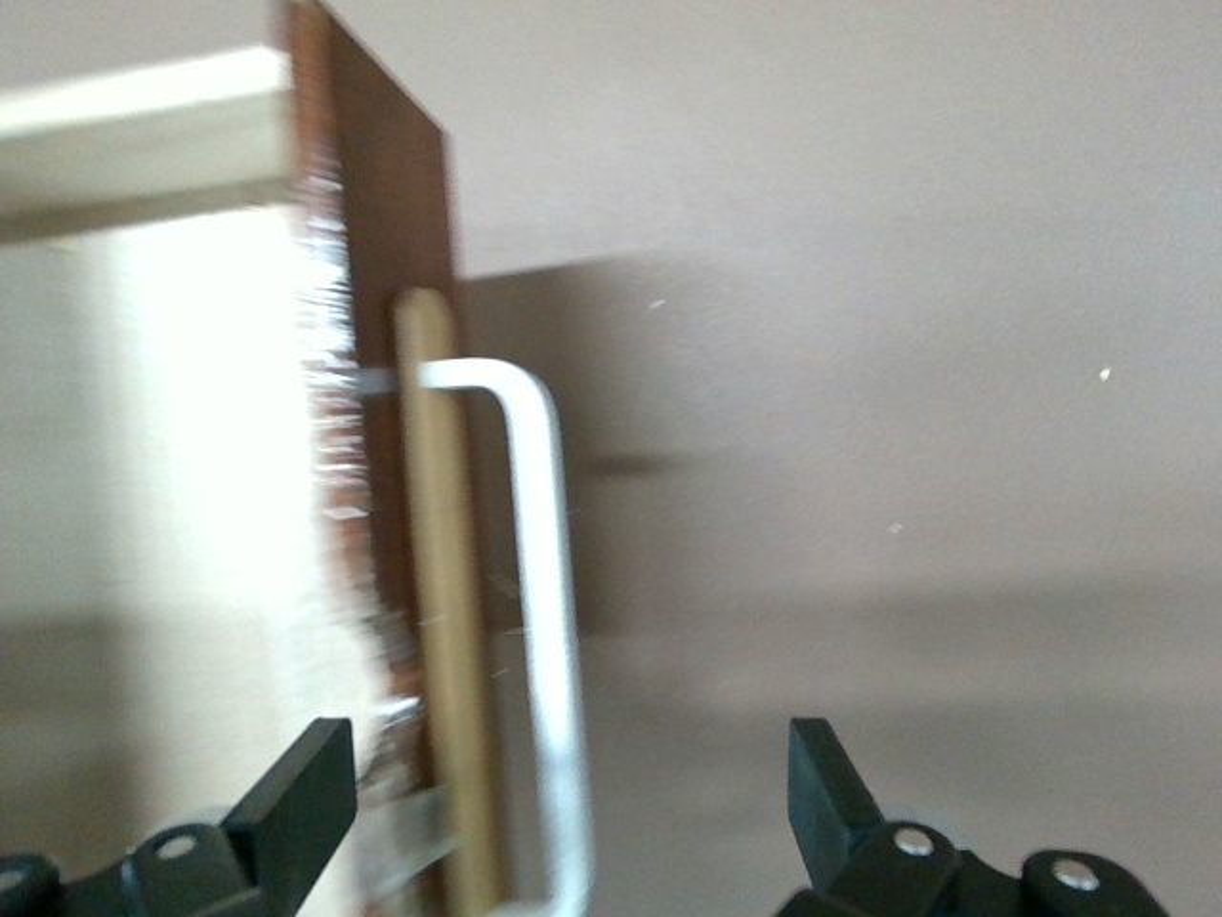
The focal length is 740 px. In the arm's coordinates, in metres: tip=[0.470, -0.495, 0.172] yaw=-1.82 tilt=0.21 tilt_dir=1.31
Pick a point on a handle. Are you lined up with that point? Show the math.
Handle: at (566, 765)
Where the gripper would land: (678, 569)
Offset right in the picture ≈ -0.012 m
Offset up in the picture ≈ -0.024 m
Picture right, in the arm's axes = (cos(yaw), sin(yaw)) = (cos(-1.82), sin(-1.82)) = (-0.247, -0.969)
Picture up, in the arm's axes = (-sin(yaw), cos(yaw)) = (0.969, -0.247)
Move = offset right * picture right + offset up * picture up = -0.012 * (-0.247, -0.969) + (-0.024) * (0.969, -0.247) = (-0.020, 0.018) m
New position = tip + move = (0.470, -0.495) + (-0.020, 0.018) = (0.450, -0.477) m
Distance to move = sqrt((-0.020)^2 + 0.018^2) = 0.027 m
Lined up (within 0.02 m)? 0.027 >= 0.02, so no
